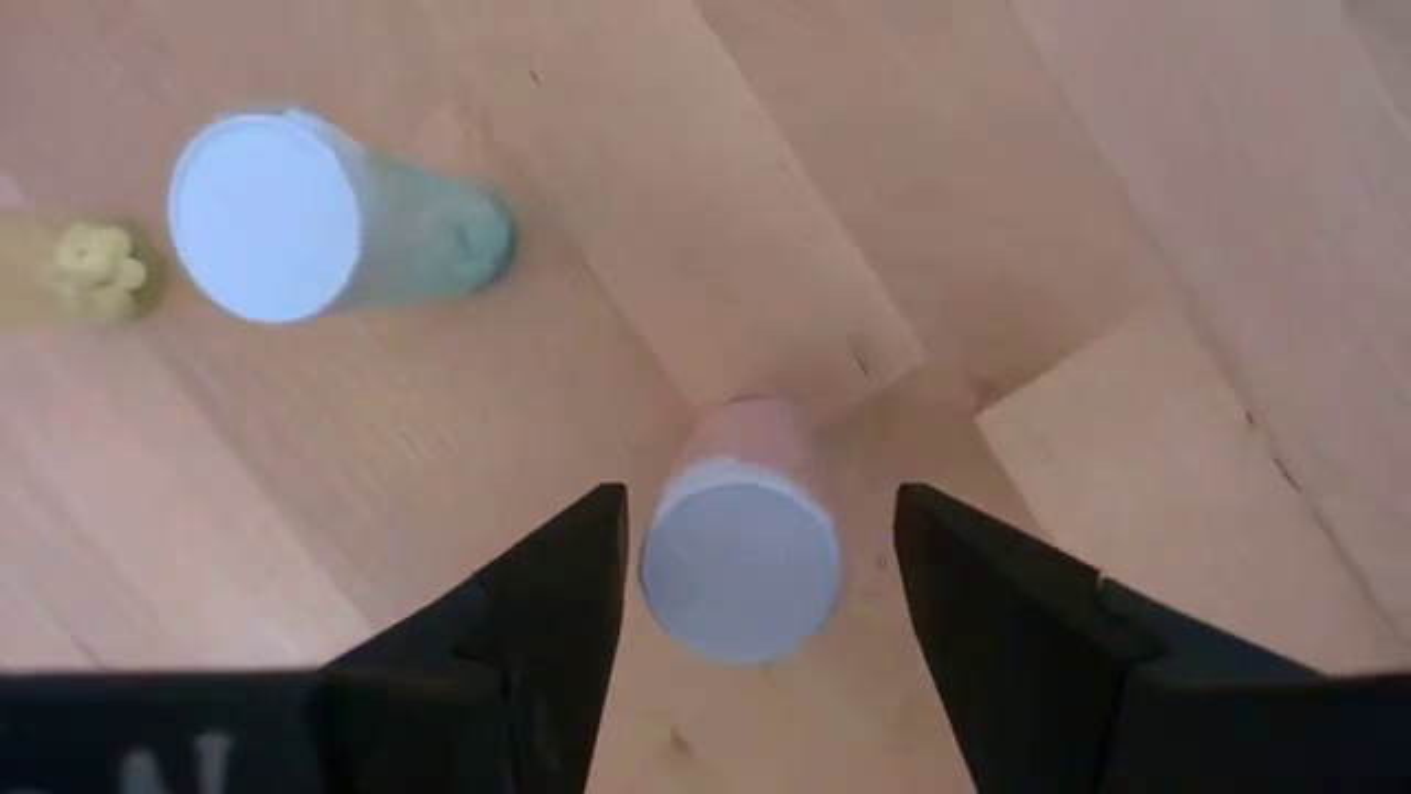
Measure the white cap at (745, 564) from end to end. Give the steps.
Actual span ≈ 2.4 cm
Edges: (653, 528), (835, 601)
Apparent span = √((835 − 653)² + (601 − 528)²) = 196 px
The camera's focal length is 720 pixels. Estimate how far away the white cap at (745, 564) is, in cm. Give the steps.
Distance from the camera = focal length × actual span ÷ apparent span = 720 × 2.4 ÷ 196 = 8.8 cm
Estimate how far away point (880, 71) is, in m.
0.130
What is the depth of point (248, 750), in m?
0.035
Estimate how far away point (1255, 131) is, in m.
0.126
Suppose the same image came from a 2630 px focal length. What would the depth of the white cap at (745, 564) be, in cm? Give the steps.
Distance from the camera = focal length × actual span ÷ apparent span = 2630 × 2.4 ÷ 196 = 32.2 cm
